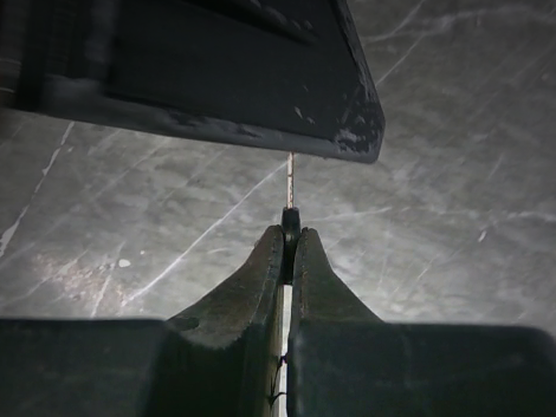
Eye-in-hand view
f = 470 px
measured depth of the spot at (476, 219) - 386 millimeters.
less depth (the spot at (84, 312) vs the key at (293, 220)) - The key at (293, 220).
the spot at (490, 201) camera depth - 387 millimeters.
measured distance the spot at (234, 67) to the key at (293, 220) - 64 millimeters.
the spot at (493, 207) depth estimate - 387 millimeters.
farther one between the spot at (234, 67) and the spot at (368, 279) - The spot at (368, 279).
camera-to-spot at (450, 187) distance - 385 millimeters.
